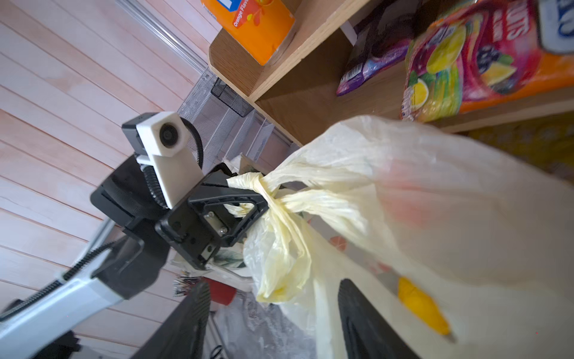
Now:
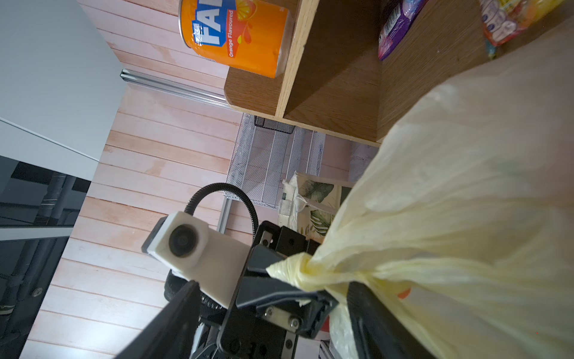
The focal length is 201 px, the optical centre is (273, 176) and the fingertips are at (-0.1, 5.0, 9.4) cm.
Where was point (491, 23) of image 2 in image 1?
[404, 112]
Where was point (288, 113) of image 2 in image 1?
[260, 100]
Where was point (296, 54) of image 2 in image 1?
[292, 61]
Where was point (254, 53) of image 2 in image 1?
[257, 36]
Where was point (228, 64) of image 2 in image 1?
[226, 28]
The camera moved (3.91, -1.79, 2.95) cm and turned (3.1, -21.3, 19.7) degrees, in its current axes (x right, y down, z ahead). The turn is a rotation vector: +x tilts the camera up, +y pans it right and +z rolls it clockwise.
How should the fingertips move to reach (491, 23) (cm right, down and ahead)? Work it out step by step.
Match in image 1: (404, 112)
Lens distortion: small, but non-square pixels can throw off triangulation
Estimated depth ~ 13.7 cm
Right of the camera ~ 14.9 cm
Down from the camera ~ -9.7 cm
From the fingertips = (right, down, depth) - fingertips = (14.9, -9.7, 13.7) - (-0.1, 5.0, 9.4) = (15.0, -14.7, 4.3) cm
If I closed now, would that point be between the fingertips? no
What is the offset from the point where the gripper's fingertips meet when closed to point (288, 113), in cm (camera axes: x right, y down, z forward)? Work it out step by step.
Match in image 1: (260, 100)
Lens distortion: small
Without the rotation = (260, 100) rotated by (-3.1, 21.3, -19.7) degrees = (311, 107)
Parallax in x = 311 - 288 = 23 px
Pixels from centre = 311 - 273 = 38 px
Depth = (focal length * move right - pixels from centre * move ahead) / parallax = (201 * 3.91 - 38 * 2.95) / 23 = (785.91 - 112.1) / 23 = 673.81 / 23 = 29.3 cm
Right of the camera ~ 2.3 cm
Down from the camera ~ -8.6 cm
From the fingertips = (right, down, depth) - fingertips = (2.3, -8.6, 29.3) - (-0.1, 5.0, 9.4) = (2.4, -13.6, 19.9) cm
If I closed now, would that point be between the fingertips? no
